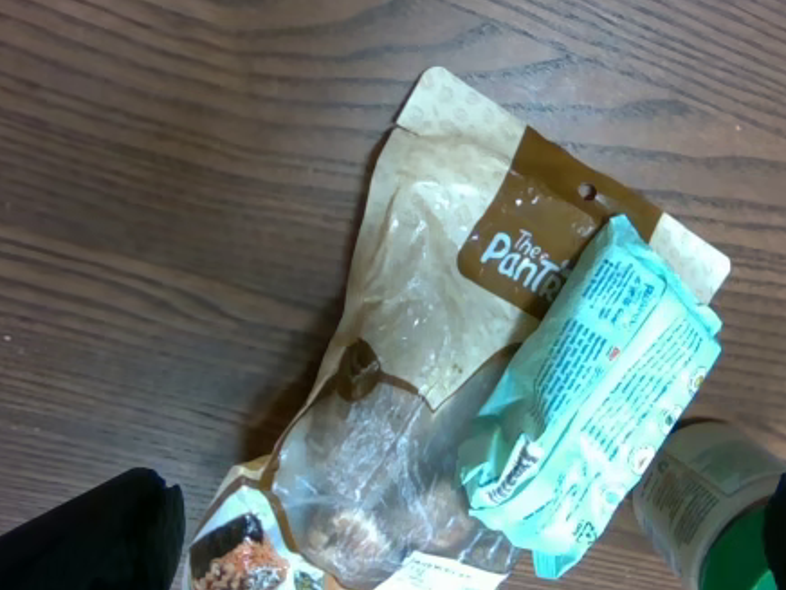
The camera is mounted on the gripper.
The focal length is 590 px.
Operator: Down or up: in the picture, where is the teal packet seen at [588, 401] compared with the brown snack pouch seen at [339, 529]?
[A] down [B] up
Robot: [B] up
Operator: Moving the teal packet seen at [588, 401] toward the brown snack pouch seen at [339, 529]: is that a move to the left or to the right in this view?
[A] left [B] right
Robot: [A] left
